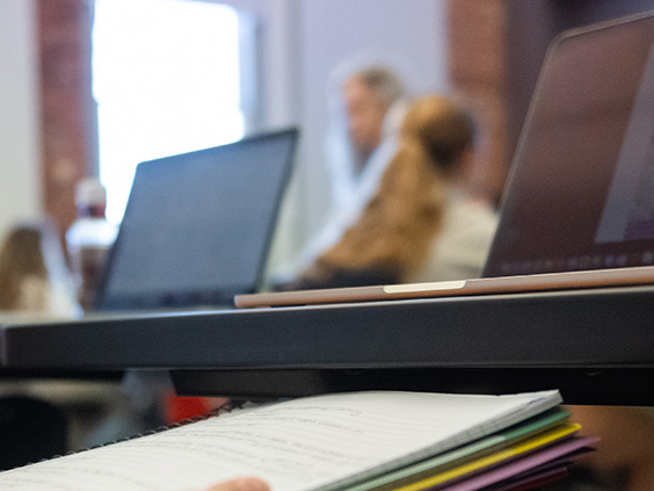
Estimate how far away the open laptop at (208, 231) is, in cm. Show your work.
Opposite edges: (94, 308), (298, 130)
True span ≈ 39.8 cm
Span in the image = √((298 - 94)² + (308 - 130)²) = 271 px
Focal length ≈ 950 px
Distance from the camera = focal length × true span / span in the image = 950 × 39.8 / 271 = 139.5 cm
